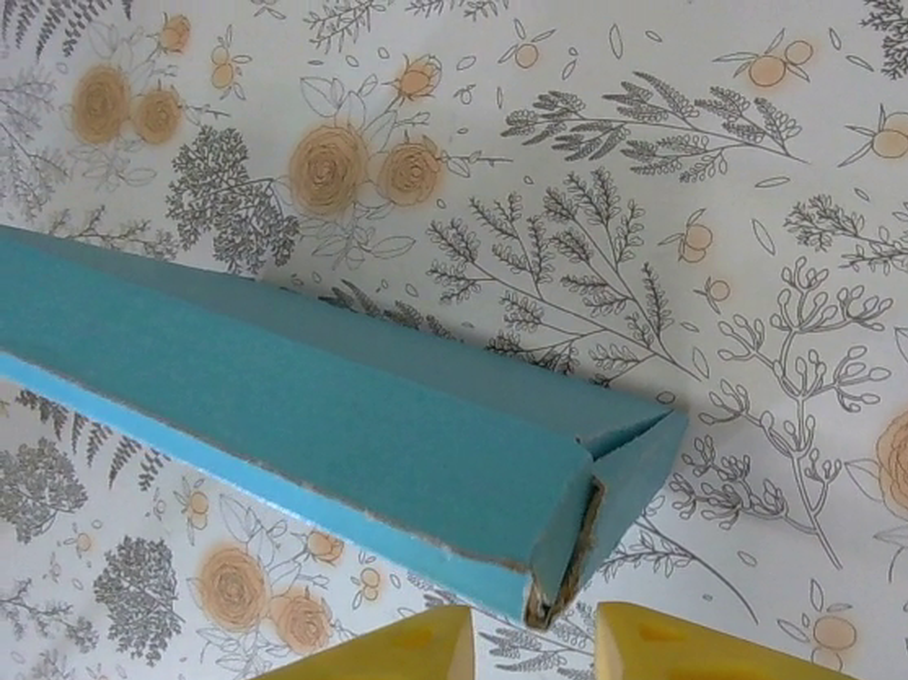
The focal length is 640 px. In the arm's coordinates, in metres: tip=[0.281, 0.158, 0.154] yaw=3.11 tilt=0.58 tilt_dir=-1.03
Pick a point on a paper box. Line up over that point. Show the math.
Paper box: pixel (494, 473)
Spot straight below the gripper: (545, 622)
Error right in the image ~ -0.008 m
Error up in the image ~ 0.023 m
Image right, in the arm's axes = (cos(yaw), sin(yaw)) = (cos(3.11), sin(3.11)) = (-1.000, 0.032)
Image up, in the arm's axes = (-sin(yaw), cos(yaw)) = (-0.032, -1.000)
Move = error right * image right + error up * image up = -0.008 * (-1.000, 0.032) + 0.023 * (-0.032, -1.000) = (0.007, -0.023) m
New position = tip + move = (0.281, 0.158) + (0.007, -0.023) = (0.288, 0.135) m
Length of the move = sqrt(0.007**2 + (-0.023)**2) = 0.024 m
Lined up before moving (within 0.02 m)? 0.024 >= 0.02, so no
